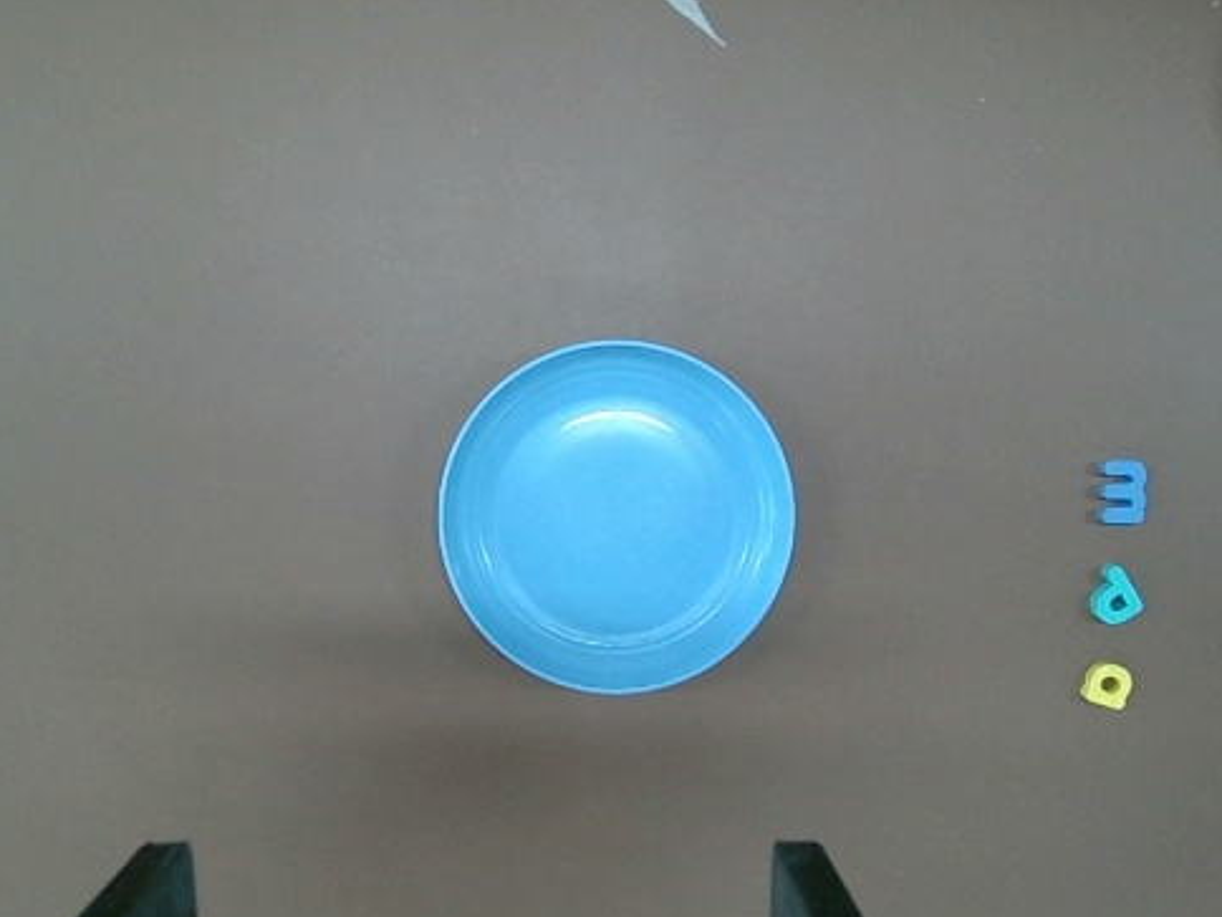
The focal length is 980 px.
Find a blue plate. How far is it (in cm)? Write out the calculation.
Location: (617, 514)
Endpoints: (438, 517), (796, 517)
Span in pixels = 796 − 438 = 358 px
True span ≈ 19.8 cm
Depth = focal length × true span ÷ span in pixels = 980 × 19.8 ÷ 358 = 54.2 cm
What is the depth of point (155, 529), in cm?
57.1
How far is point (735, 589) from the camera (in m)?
0.555
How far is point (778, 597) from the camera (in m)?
0.571
